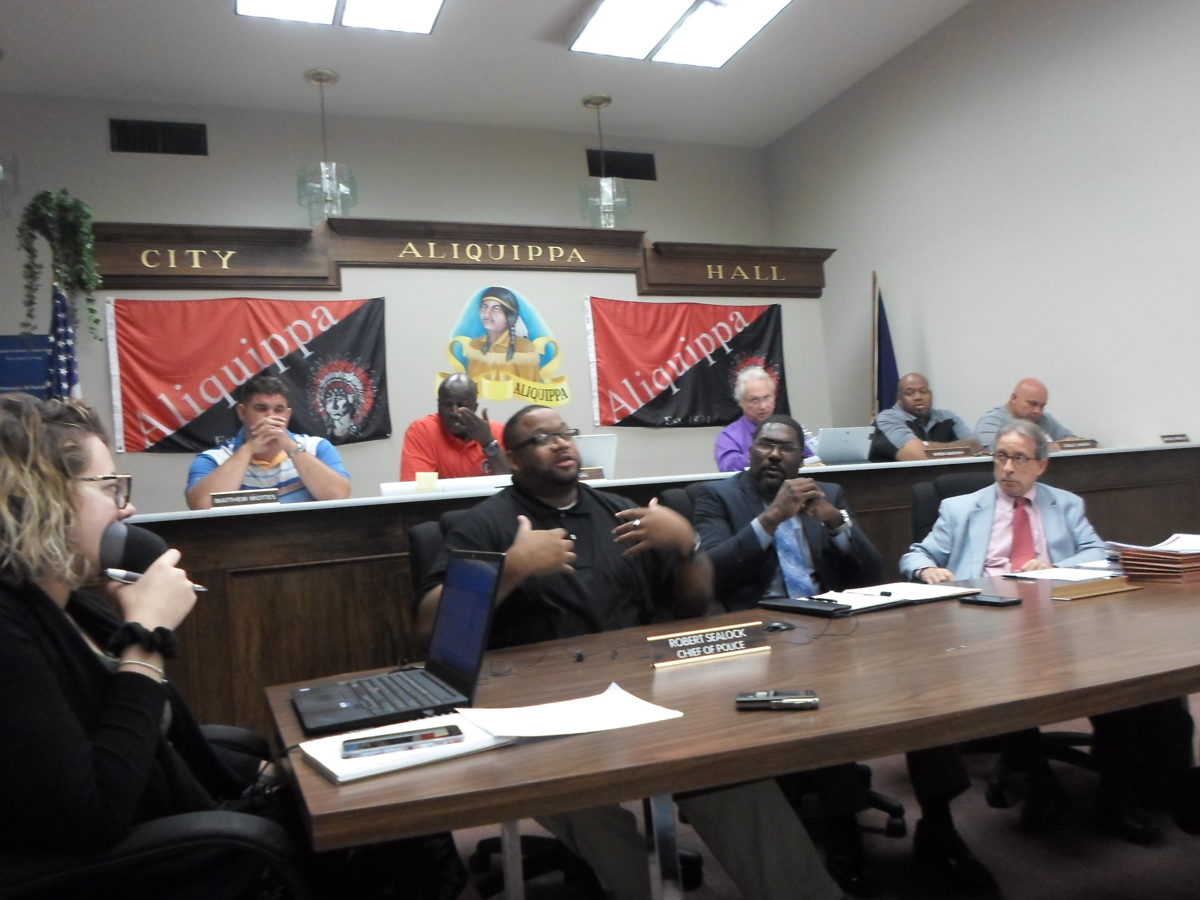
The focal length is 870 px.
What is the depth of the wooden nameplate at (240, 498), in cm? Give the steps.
Edge pixels: (211, 499), (279, 495)
True span ≈ 21.7 cm
Span in the image = √((279 - 211)² + (499 - 495)²) = 68 px
Depth = focal length · true span / span in the image = 870 · 21.7 / 68 = 277.6 cm
